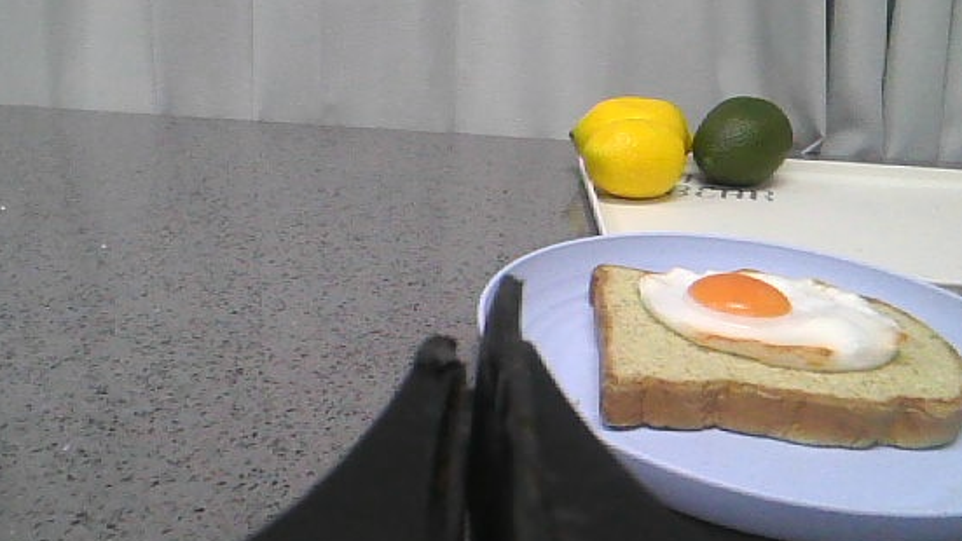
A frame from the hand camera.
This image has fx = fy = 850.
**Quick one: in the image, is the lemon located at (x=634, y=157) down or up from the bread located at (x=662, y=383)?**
up

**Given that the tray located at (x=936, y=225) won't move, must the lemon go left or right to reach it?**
right

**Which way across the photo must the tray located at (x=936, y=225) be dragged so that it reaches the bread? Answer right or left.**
left

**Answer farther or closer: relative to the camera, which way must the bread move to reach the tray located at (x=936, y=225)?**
farther

